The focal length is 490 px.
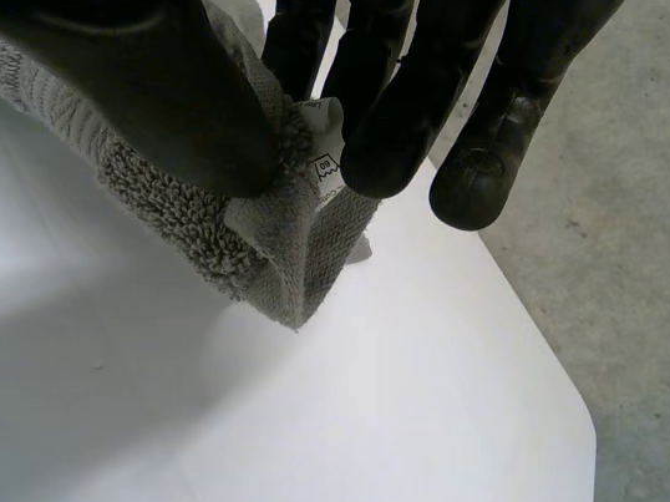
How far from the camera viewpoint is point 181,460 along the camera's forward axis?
21.0 centimetres

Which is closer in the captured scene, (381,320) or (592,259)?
(381,320)

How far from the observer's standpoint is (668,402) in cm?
61.7

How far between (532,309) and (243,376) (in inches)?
20.24

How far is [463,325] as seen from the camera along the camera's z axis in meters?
0.492

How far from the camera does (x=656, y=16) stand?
52.4 cm

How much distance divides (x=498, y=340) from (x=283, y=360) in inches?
13.05

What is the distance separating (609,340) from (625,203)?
0.573 ft

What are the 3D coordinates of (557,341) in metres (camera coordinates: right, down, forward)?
(0.293, 0.120, 0.662)

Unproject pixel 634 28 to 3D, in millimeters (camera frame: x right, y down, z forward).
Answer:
(327, -244, 536)

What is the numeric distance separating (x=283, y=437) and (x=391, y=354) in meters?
0.133

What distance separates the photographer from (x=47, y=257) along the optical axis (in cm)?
20.9

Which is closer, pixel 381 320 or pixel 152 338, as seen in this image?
pixel 152 338

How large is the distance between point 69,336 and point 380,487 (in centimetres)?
19.5

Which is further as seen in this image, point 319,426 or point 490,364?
point 490,364

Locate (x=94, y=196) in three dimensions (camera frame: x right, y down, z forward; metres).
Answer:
(-0.122, -0.028, 0.241)

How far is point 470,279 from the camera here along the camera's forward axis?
1.867 ft

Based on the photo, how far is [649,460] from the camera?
0.644 metres

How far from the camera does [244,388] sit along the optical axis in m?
0.254

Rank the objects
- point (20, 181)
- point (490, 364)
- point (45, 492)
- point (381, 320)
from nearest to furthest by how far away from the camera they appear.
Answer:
point (45, 492) < point (20, 181) < point (381, 320) < point (490, 364)

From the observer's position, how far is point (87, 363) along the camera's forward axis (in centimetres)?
20.0

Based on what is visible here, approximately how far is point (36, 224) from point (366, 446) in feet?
0.717

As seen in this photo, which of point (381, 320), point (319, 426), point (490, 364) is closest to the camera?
point (319, 426)
